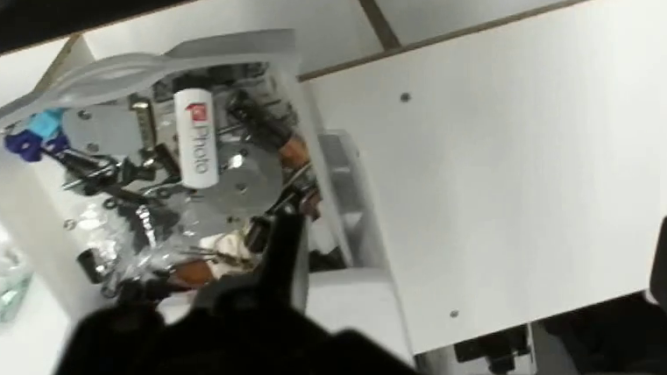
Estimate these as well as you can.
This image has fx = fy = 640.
The scene depth at the drawer near (19, 222) is 30.8 cm.
The spot at pixel (48, 284) and the spot at pixel (612, 102) differ in depth, and the closer of them is the spot at pixel (48, 284).
Looking through the camera, the spot at pixel (341, 67) is about 44.5 cm away.
Measured from the camera, the farther of the spot at pixel (231, 298) and the spot at pixel (633, 149) is the spot at pixel (633, 149).
The distance from the camera to the spot at pixel (187, 14) exceeds that to the spot at pixel (484, 79) by 24.0 cm.
